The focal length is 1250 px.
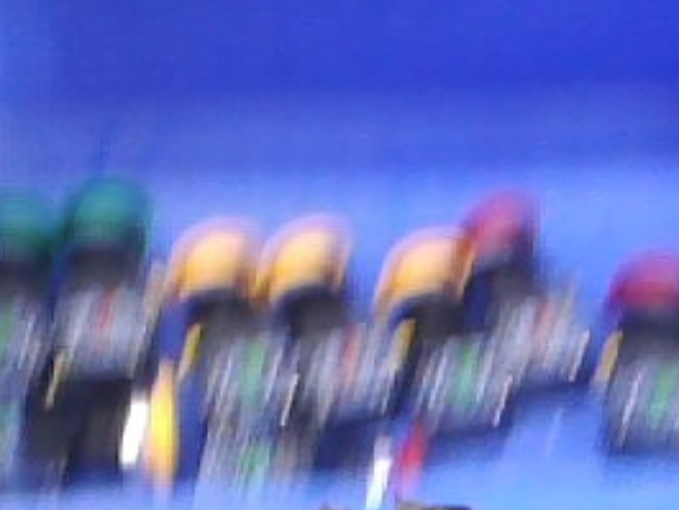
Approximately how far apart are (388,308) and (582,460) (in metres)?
0.093

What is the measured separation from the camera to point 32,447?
1.395 ft

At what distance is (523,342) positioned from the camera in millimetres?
467

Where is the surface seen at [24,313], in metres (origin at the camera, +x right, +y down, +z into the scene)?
(-0.114, 0.022, 0.461)

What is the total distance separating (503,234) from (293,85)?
13.2cm

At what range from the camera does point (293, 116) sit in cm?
58.0

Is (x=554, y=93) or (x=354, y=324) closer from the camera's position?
(x=354, y=324)

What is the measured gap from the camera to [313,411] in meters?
0.448

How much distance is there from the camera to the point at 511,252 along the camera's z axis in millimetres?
496

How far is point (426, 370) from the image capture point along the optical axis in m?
0.457

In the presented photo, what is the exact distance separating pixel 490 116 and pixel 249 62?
0.377 ft

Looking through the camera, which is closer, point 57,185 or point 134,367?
point 134,367

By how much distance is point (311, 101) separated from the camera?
0.579 meters

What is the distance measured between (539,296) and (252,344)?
0.112 m

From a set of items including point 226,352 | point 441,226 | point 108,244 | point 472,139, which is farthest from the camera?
point 472,139

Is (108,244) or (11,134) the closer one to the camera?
(108,244)

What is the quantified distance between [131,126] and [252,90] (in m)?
0.056

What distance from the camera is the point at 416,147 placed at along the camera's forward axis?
572 millimetres

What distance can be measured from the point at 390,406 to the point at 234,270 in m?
0.080

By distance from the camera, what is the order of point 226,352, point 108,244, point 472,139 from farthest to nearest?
point 472,139 → point 108,244 → point 226,352

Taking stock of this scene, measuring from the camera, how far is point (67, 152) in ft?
1.835

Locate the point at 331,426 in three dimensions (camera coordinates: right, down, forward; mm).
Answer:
(-3, 62, 451)

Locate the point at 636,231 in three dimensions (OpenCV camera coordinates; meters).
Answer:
(0.129, -0.010, 0.543)
